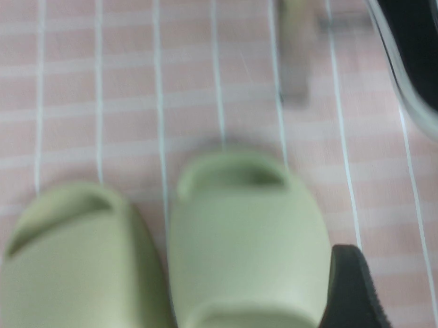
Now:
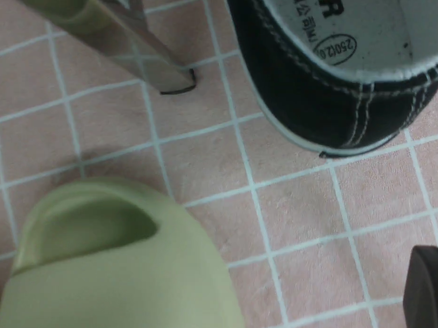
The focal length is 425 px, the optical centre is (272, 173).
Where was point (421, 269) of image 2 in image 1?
on the gripper
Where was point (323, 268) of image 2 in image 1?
[392, 227]
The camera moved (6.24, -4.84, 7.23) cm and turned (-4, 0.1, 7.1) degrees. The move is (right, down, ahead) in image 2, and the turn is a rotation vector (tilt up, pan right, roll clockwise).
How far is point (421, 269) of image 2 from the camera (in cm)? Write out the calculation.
In image 1: it moves with the camera, so can't triangulate
Depth: about 10.3 cm
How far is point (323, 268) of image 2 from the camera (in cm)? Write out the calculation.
In image 1: (392, 227)
Lens distortion: small
Without the rotation = (392, 227) rotated by (4, -0.1, -7.1) degrees = (394, 182)
Disparity in y = 182 - 268 = -86 px
Pixels from centre = 182 - 173 = 9 px
Depth = (focal length * move down - pixels from centre * move ahead) / disparity = (425 * (-4.84) - 9 * 7.23) / (-86) = (-2057 - 65.07) / (-86) = -2122.07 / (-86) = 24.7 cm
